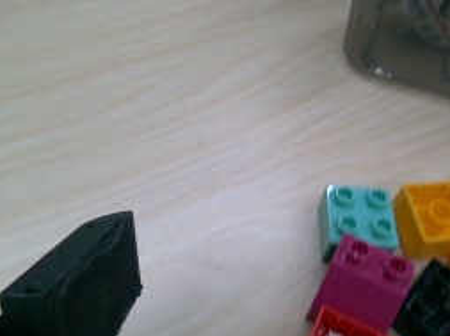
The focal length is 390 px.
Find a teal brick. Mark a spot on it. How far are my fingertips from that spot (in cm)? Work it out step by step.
Where the fingertips would meet: at (296, 235), depth ≈ 11.2 cm
Teal brick: at (356, 214), depth ≈ 18.0 cm
Forward = object depth − fingertip depth = 18.0 − 11.2 = 6.8 cm
Right of the fingertips ≈ 3.5 cm
Down from the fingertips ≈ -0.6 cm
Straight-line distance = √(forward² + right² + down²) = √(6.8² + 3.5² + (-0.6)²) = 7.7 cm
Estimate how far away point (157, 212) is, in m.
0.196
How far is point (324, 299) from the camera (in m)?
0.159
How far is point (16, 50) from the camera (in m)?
0.254
